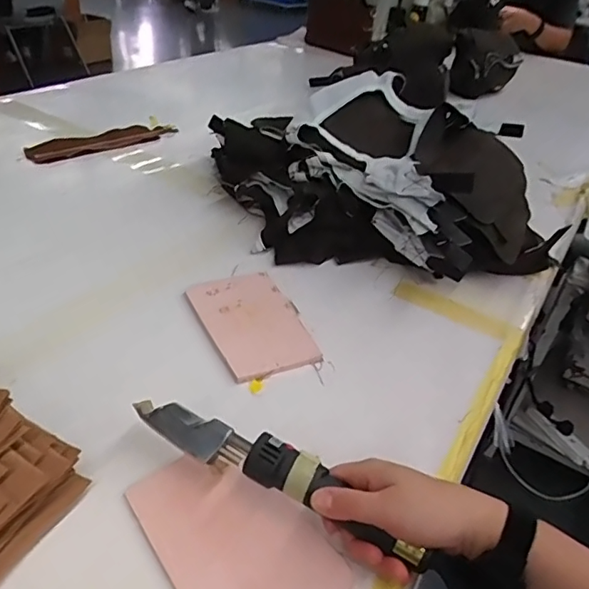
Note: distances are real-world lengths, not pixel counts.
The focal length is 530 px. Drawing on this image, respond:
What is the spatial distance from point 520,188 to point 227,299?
0.525m

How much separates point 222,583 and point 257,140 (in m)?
0.659

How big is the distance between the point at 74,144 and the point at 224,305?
0.567 m

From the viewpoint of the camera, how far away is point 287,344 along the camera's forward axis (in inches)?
24.01

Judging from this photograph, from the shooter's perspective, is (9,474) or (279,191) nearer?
(9,474)

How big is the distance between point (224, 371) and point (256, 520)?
18.3 centimetres

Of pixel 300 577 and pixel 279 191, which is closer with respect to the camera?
pixel 300 577

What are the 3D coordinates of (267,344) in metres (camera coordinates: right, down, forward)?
(-0.031, 0.058, 0.609)

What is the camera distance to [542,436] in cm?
133.4

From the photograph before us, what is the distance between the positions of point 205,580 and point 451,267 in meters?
0.497

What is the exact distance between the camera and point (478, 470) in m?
1.410

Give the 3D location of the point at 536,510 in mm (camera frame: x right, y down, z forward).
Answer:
(634, 565, 1376)

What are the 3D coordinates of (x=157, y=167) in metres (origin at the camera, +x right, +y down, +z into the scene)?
(-0.252, -0.235, 0.971)

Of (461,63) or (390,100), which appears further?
(461,63)

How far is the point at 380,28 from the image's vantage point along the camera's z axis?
84.80 inches

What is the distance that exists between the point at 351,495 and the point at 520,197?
645 mm

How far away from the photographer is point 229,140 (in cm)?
87.3

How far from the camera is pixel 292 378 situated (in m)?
0.575

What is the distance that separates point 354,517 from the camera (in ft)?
1.285

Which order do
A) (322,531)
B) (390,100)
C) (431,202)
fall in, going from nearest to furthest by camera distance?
1. (322,531)
2. (431,202)
3. (390,100)

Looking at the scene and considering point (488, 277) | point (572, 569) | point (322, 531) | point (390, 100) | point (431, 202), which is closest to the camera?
point (572, 569)

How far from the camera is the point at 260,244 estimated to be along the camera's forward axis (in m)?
0.761

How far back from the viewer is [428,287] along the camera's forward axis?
0.745m
